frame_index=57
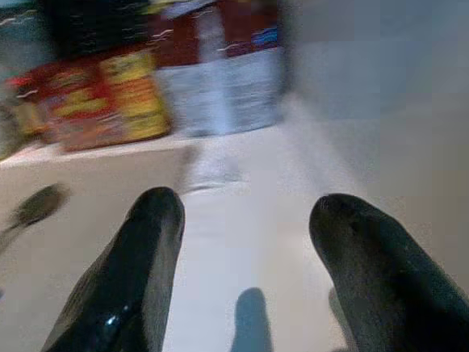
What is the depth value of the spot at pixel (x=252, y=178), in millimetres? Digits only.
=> 319
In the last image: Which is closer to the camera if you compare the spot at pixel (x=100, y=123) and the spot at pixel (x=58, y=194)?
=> spot at pixel (x=58, y=194)
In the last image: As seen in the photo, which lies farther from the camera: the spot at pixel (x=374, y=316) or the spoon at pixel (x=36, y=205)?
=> spoon at pixel (x=36, y=205)
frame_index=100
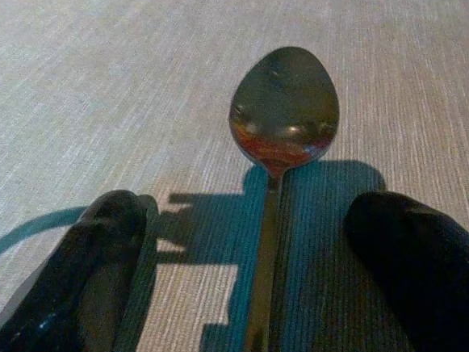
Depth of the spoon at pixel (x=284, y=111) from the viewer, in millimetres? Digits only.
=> 111
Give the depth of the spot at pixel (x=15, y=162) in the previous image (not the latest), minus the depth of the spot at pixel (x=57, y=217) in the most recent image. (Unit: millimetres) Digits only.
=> 359
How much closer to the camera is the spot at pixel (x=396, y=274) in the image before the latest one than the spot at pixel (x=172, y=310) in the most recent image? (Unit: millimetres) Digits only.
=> 24
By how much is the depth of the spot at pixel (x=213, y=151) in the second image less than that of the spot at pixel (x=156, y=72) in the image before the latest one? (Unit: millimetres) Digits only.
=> 276
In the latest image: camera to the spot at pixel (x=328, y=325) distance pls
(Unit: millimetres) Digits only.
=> 84
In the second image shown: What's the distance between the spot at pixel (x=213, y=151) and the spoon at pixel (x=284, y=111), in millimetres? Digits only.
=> 30
